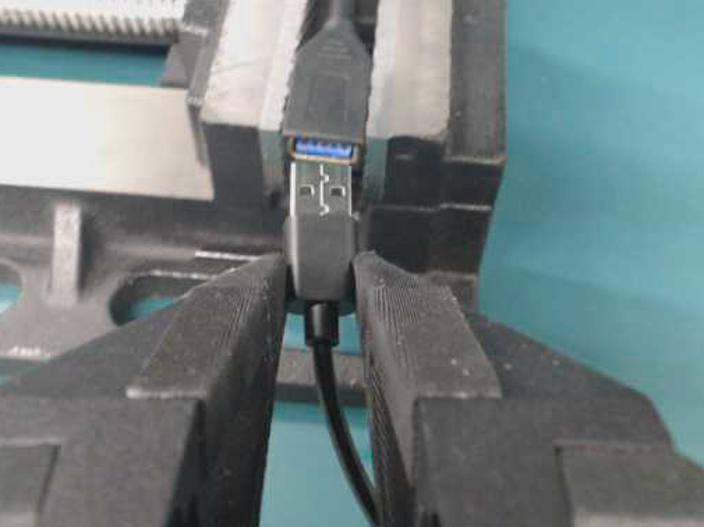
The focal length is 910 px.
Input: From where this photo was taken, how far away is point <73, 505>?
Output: around 74 mm
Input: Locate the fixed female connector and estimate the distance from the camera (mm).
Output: <325, 78>, 190 mm
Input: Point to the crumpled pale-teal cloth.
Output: crumpled pale-teal cloth not visible
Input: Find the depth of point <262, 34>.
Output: around 197 mm
